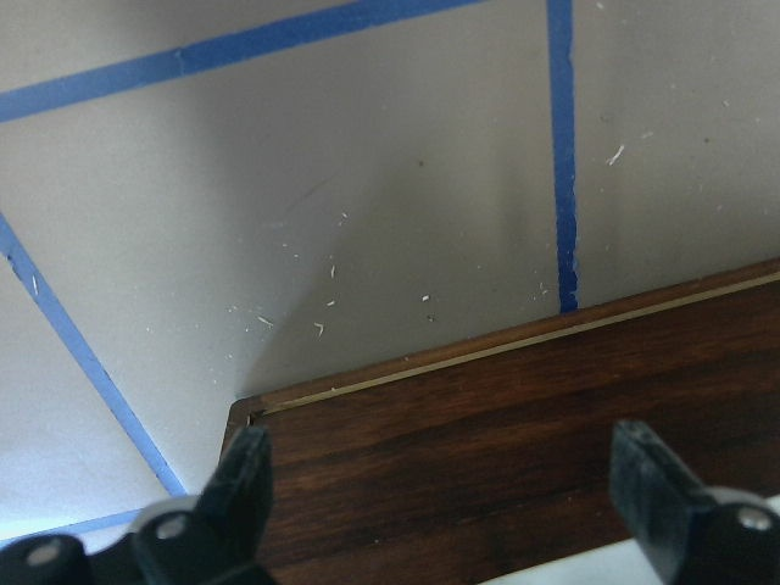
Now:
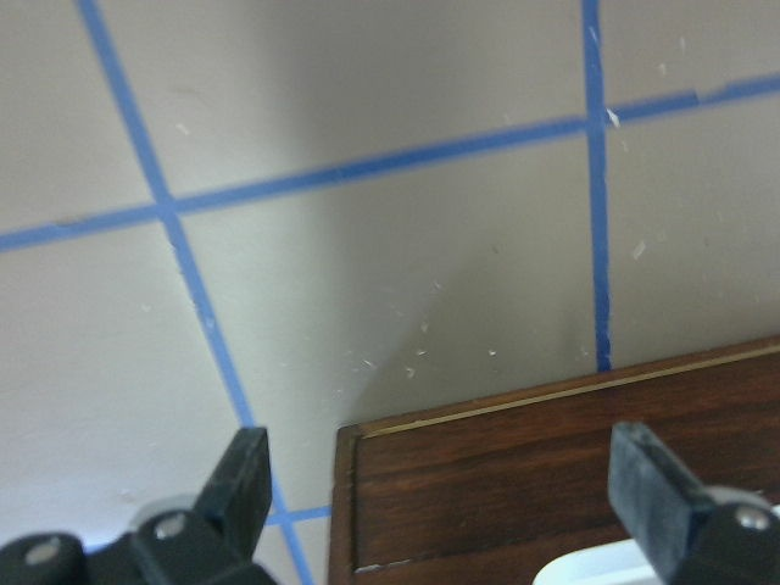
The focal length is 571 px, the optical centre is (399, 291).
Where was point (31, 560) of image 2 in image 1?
on the gripper
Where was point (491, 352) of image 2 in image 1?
[423, 297]
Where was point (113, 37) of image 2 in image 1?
out of view
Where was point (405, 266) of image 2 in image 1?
[293, 189]
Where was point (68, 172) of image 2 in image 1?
out of view
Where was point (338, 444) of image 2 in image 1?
[231, 423]
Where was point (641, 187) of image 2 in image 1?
[620, 60]
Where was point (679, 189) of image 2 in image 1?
[673, 62]
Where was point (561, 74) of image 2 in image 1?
out of view
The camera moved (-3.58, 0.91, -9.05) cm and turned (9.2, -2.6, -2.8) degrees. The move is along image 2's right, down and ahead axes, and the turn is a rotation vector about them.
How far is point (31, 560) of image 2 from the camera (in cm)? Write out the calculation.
Same point in image 1: it moves with the camera, so can't triangulate
Depth ≈ 8.9 cm
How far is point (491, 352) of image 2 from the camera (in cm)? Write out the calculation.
Same point in image 1: (423, 297)
Lens distortion: small
Without the rotation = (423, 297) rotated by (-9.2, 2.6, 2.8) degrees = (447, 392)
Parallax in x = 447 − 491 = -44 px
Pixels from centre = 447 − 399 = 48 px
Depth = (focal length × move right − pixels from centre × move ahead) ÷ parallax = (571 × (-3.58) − 48 × (-9.05)) ÷ (-44) = (-2044.18 − (-434.4)) ÷ (-44) = -1609.78 ÷ (-44) = 36.6 cm
